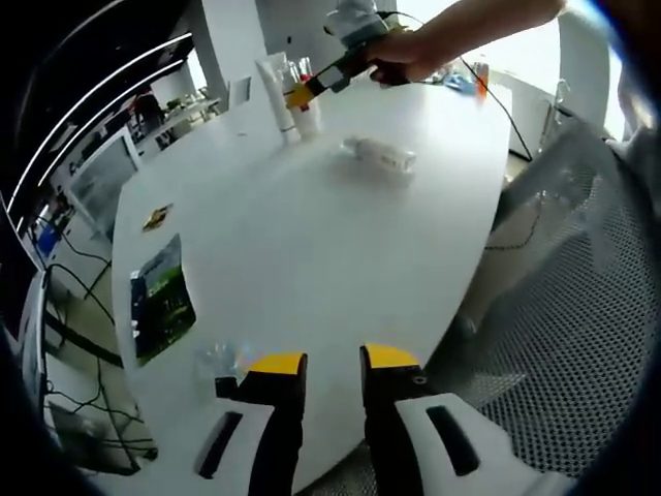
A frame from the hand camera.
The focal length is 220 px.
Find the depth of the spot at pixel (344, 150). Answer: I'd estimate 0.330 meters.
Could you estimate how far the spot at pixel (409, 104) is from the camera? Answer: About 0.490 meters.
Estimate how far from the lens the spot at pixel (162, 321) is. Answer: 0.179 meters or so.
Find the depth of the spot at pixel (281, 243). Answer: It's about 0.227 meters away.
